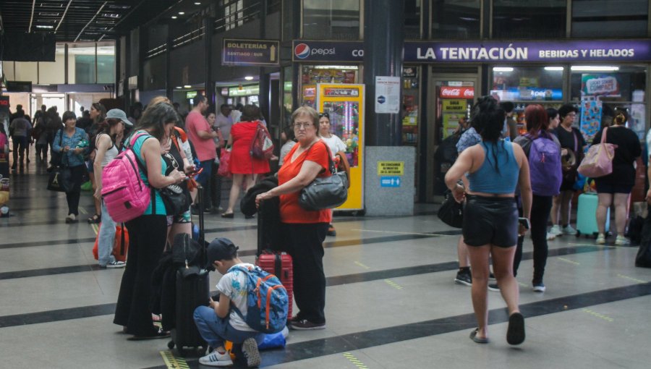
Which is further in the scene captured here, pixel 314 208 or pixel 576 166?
pixel 576 166

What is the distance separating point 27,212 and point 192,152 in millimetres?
4864

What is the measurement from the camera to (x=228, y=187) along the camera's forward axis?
736 inches

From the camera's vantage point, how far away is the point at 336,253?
927 centimetres

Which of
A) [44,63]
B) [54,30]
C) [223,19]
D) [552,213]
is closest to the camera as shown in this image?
[552,213]

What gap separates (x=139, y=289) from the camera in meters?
5.61

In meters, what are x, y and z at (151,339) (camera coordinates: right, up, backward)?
(-1.21, -1.08, -5.72)

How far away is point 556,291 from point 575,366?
7.44 ft

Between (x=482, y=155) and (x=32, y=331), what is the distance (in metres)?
3.41

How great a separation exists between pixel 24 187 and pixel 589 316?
14820mm

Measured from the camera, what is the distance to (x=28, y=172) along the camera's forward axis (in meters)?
23.1

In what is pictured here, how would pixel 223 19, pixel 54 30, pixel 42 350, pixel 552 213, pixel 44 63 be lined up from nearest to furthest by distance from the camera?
pixel 42 350, pixel 552 213, pixel 223 19, pixel 54 30, pixel 44 63

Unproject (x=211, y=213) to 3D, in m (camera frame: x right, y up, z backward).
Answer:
(-1.81, -0.45, -13.05)

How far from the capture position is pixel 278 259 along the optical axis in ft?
19.2

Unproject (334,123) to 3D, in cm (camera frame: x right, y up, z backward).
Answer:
(14, 93, -1250)

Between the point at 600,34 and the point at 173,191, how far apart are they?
10.8 metres

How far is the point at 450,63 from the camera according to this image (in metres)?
14.5

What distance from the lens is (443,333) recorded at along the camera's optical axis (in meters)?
5.92

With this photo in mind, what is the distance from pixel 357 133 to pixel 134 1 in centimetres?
1847

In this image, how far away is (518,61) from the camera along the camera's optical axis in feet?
47.4

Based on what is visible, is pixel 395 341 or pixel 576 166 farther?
pixel 576 166

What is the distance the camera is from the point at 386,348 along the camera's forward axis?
5523 mm

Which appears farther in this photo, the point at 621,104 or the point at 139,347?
the point at 621,104
